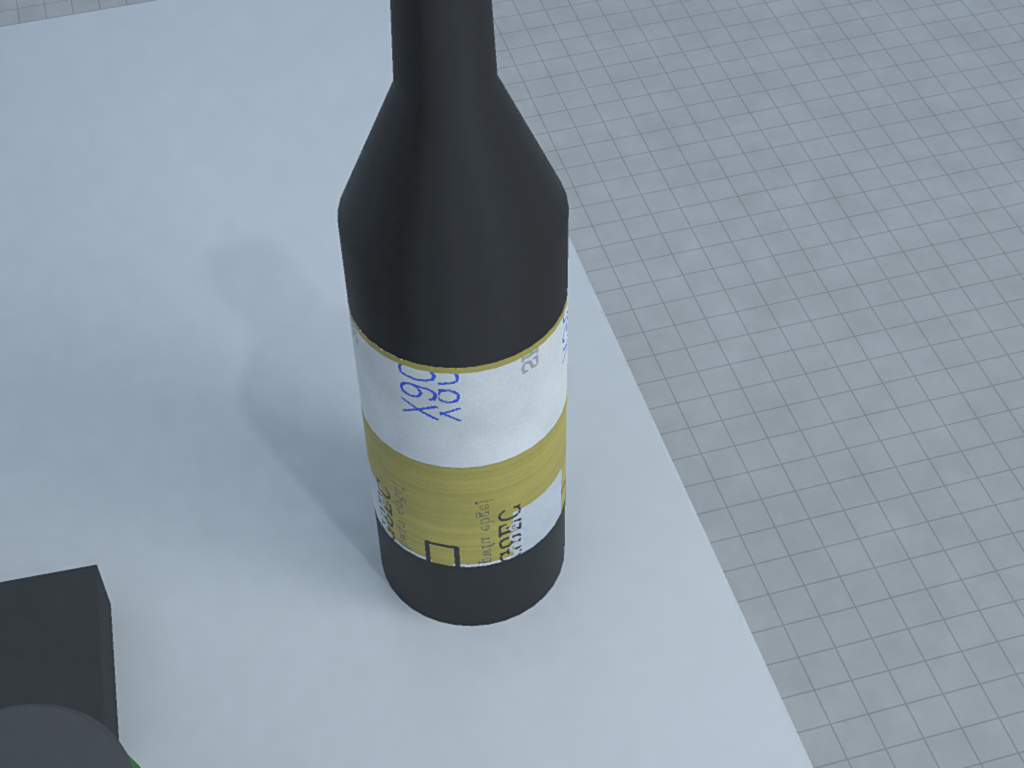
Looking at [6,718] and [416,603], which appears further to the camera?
[416,603]

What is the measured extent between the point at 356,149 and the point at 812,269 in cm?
103.8

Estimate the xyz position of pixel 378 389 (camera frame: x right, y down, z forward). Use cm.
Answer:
(-4.6, 0.2, 54.9)

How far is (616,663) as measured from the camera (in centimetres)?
62.1

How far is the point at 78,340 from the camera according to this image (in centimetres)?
74.6

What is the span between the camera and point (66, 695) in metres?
0.58

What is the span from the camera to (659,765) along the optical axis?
1.939 ft

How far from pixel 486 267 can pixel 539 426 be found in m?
0.09

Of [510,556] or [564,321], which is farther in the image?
[510,556]

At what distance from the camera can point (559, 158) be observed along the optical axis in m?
1.93

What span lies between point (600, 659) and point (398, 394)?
0.15 metres

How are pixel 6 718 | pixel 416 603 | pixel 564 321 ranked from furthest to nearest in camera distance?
pixel 416 603, pixel 564 321, pixel 6 718

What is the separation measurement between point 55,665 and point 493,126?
0.880 feet

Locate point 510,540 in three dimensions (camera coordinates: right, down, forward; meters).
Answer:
(-0.001, 0.059, 0.599)

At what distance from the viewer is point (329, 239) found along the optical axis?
79.0 centimetres

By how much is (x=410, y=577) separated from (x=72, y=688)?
13.2cm

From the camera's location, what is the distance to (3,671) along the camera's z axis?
1.935 feet

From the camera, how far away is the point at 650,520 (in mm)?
668

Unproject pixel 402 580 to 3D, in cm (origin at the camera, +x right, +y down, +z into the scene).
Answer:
(-4.3, 7.8, 63.0)

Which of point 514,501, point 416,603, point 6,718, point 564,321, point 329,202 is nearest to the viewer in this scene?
point 6,718

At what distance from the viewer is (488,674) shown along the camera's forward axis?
61.9 cm

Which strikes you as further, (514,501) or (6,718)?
(514,501)

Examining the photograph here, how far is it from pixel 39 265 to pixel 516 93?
1.29 meters
